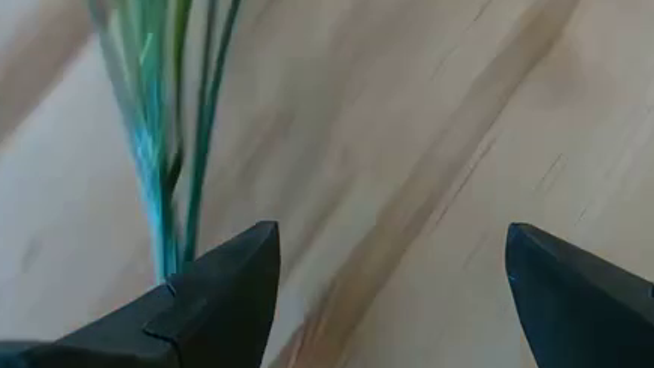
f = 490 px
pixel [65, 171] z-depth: 5 in
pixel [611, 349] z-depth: 3 in
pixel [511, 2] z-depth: 5 in
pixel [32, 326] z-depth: 5 in
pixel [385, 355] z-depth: 5 in
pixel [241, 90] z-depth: 5 in
